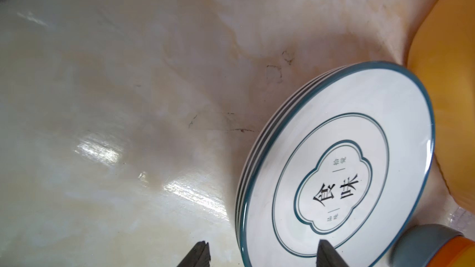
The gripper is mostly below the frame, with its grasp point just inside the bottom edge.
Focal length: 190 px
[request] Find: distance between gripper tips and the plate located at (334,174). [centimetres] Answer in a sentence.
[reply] I'd put it at 10.1 cm.
